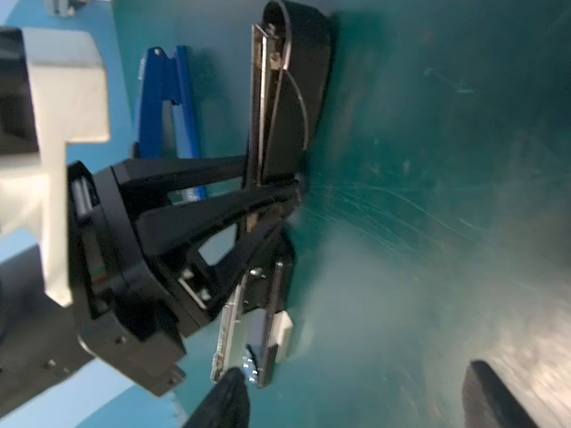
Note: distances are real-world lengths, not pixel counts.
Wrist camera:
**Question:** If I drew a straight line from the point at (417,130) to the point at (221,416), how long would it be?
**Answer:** 10.2 cm.

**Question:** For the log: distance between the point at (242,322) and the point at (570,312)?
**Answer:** 21.7 cm.

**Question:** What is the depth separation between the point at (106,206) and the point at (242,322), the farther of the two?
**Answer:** 7.3 cm.

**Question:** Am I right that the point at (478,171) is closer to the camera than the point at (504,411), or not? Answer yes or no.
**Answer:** No.

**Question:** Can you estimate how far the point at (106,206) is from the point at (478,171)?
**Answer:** 17.7 cm.

